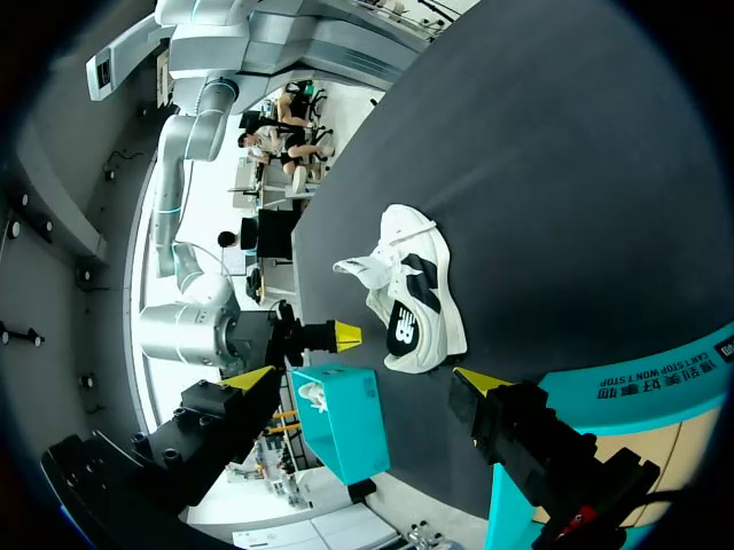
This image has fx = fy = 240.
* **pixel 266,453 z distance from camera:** 2.475 metres
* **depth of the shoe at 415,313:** 0.330 metres
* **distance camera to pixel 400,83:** 0.429 metres
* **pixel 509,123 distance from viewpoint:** 0.244 metres
